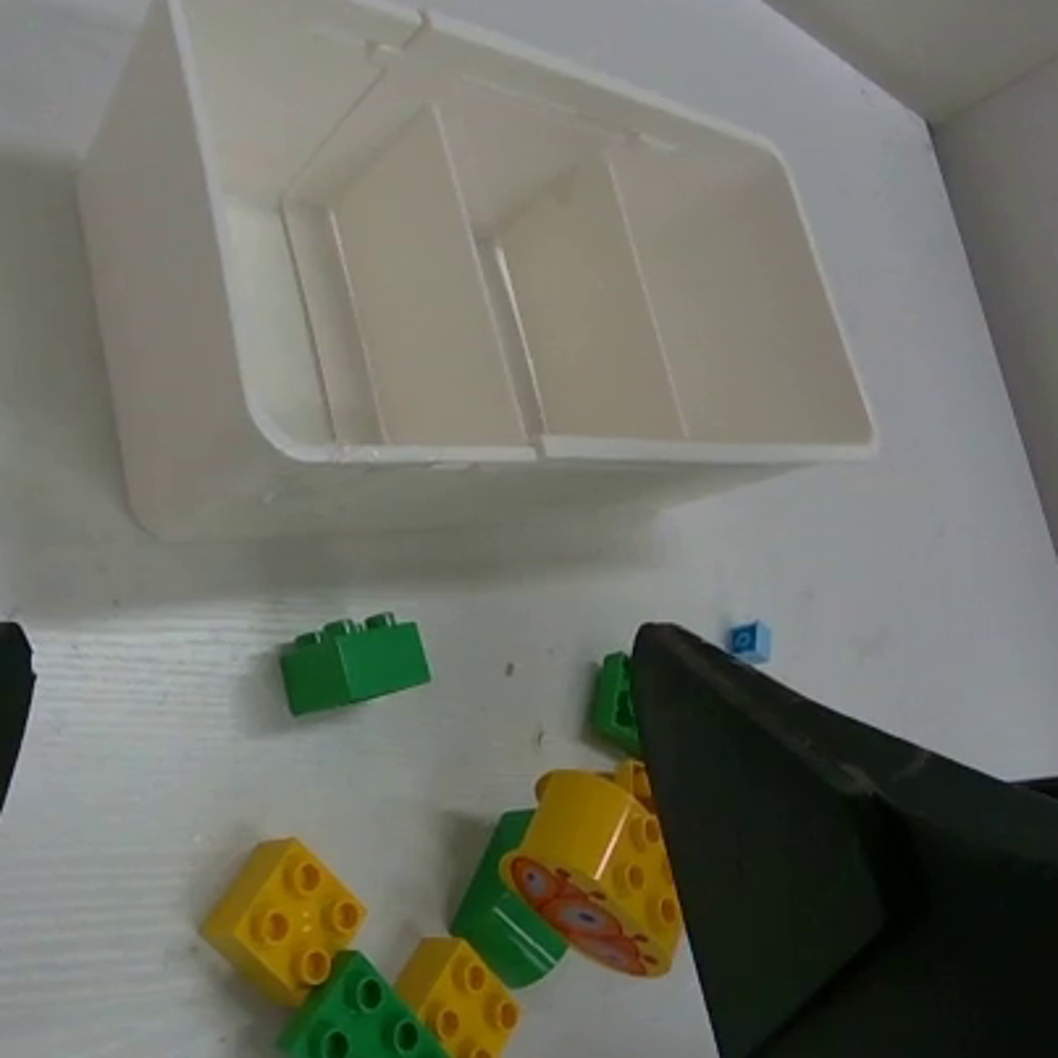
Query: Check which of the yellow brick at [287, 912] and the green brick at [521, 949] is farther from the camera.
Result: green brick
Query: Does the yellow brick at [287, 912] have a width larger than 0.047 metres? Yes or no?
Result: no
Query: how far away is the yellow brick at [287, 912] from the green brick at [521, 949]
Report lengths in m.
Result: 0.086
